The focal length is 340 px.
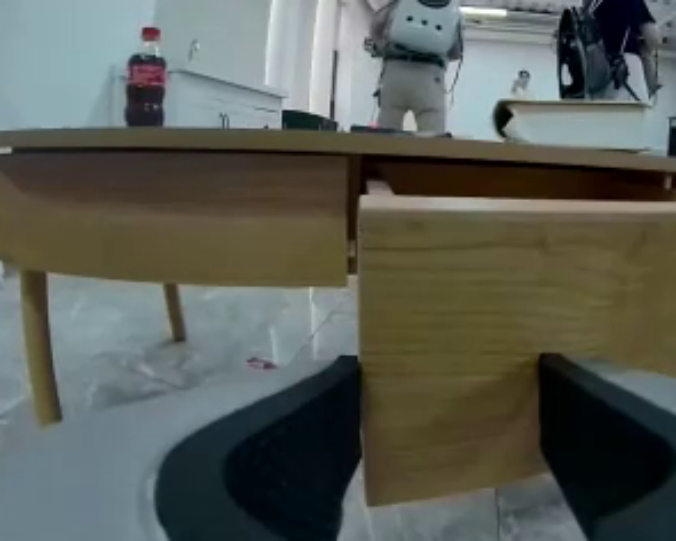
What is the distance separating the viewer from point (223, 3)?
224.9cm

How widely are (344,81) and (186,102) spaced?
12.272 feet

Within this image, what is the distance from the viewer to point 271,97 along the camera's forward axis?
6.989ft

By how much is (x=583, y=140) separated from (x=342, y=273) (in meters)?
0.258

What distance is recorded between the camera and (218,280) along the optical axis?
0.322 metres

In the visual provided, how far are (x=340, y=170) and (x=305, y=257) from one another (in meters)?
0.080

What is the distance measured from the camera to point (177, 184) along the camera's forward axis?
28.8cm

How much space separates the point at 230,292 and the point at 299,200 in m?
0.883

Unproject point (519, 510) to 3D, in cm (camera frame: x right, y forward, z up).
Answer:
(20.4, 38.2, -32.5)

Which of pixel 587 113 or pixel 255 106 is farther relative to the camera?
pixel 255 106

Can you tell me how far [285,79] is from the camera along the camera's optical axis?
3.113 meters

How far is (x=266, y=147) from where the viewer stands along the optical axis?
0.815ft

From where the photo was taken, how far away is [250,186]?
285 millimetres

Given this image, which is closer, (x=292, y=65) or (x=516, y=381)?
(x=516, y=381)

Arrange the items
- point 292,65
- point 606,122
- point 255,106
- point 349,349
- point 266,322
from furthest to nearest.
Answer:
point 292,65 > point 255,106 > point 266,322 > point 349,349 > point 606,122

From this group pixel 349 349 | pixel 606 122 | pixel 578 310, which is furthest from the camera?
pixel 349 349

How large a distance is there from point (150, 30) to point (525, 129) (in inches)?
22.17

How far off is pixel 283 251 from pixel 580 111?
303mm

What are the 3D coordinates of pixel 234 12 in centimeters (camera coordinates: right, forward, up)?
(-97.5, 241.1, 198.7)

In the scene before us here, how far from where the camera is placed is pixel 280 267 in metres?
0.311

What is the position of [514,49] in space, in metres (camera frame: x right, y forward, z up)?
(2.737, 4.396, 3.634)

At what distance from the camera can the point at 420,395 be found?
0.334 ft
